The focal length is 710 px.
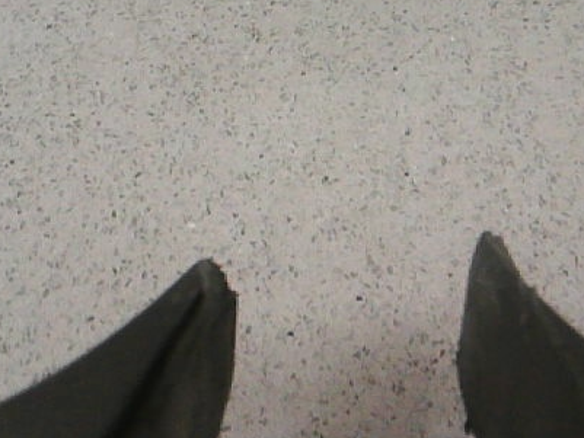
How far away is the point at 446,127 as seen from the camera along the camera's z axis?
295 mm

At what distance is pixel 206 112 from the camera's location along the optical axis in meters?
0.311

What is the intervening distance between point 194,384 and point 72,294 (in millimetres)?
197

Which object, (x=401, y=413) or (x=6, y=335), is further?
(x=6, y=335)

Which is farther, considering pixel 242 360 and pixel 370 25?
pixel 370 25

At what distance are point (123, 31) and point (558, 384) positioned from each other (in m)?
0.291

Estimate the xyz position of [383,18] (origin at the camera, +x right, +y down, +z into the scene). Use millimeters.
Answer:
(42, -93, 321)

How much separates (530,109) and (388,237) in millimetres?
84

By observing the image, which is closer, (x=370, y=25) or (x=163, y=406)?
(x=163, y=406)

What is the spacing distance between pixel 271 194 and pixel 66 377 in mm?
210

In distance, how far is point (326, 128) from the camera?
301 mm

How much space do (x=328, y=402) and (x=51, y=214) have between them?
135mm

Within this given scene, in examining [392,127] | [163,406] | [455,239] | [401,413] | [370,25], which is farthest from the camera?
[370,25]

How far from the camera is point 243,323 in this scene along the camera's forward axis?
0.896ft

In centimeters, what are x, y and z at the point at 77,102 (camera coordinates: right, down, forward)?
(-9.3, -5.1, 32.1)

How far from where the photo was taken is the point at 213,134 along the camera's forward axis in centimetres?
30.6

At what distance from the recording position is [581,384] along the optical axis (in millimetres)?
81

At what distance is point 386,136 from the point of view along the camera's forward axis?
0.296 metres

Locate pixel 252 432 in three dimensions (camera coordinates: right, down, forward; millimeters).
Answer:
(-13, 73, 258)

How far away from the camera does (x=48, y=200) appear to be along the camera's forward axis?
0.304 m

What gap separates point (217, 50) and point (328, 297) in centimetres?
12.7

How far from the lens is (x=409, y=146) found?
293 mm

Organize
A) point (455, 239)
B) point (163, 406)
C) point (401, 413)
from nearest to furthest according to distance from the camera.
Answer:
1. point (163, 406)
2. point (401, 413)
3. point (455, 239)
